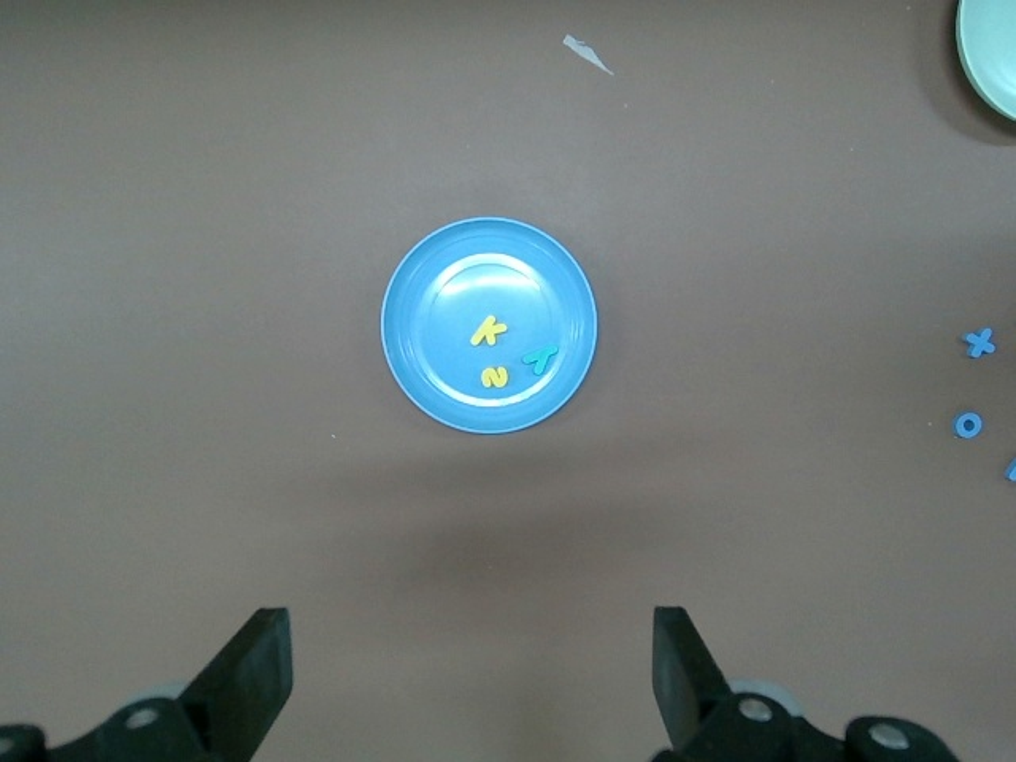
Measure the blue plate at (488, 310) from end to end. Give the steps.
Real size ≈ 19.7 cm
Opposite edges: (381, 325), (596, 325)
Size in pixels = 596 - 381 = 215 px
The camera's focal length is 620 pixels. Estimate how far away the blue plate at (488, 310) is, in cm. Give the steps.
Distance = focal length * real size / size in pixels = 620 * 19.7 / 215 = 56.8 cm
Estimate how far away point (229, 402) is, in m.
0.592
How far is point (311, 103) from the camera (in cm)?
56.2
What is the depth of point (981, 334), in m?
0.585
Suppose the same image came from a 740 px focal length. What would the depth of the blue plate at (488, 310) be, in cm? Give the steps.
Distance = focal length * real size / size in pixels = 740 * 19.7 / 215 = 67.8 cm
